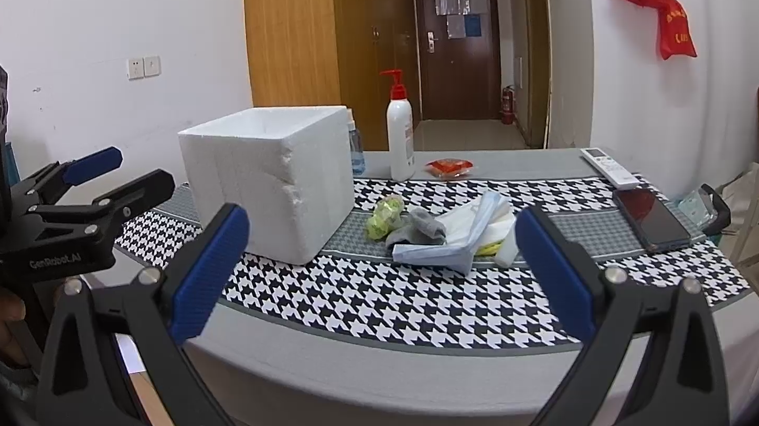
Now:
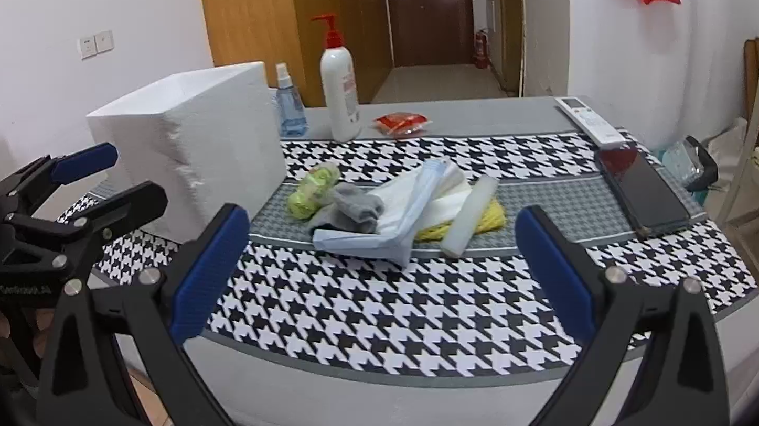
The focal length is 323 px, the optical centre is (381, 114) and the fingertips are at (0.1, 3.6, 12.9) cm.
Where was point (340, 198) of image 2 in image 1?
[419, 218]
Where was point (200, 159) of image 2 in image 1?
[302, 181]
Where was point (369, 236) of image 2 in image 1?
[444, 246]
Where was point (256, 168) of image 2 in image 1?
[336, 195]
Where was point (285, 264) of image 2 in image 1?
[365, 273]
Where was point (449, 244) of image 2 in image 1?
[501, 258]
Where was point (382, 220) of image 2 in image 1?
[448, 239]
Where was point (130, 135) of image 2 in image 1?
[235, 155]
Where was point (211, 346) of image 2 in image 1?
[305, 337]
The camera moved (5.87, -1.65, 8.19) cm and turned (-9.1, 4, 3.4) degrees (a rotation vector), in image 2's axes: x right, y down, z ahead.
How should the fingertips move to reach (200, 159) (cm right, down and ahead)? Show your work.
Same point in image 1: (302, 181)
Lens distortion: too large to triangulate
Depth ≈ 26.0 cm
Right of the camera ≈ -16.6 cm
Down from the camera ≈ 4.1 cm
From the fingertips = (right, down, depth) - fingertips = (-16.6, 4.1, 26.0) - (0.1, 3.6, 12.9) = (-16.7, 0.5, 13.1) cm
Between the fingers? no
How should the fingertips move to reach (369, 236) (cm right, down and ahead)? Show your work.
Same point in image 1: (444, 246)
Lens distortion: too large to triangulate
Depth ≈ 24.7 cm
Right of the camera ≈ -0.9 cm
Down from the camera ≈ 9.8 cm
From the fingertips = (right, down, depth) - fingertips = (-0.9, 9.8, 24.7) - (0.1, 3.6, 12.9) = (-1.0, 6.2, 11.8) cm
Between the fingers? no
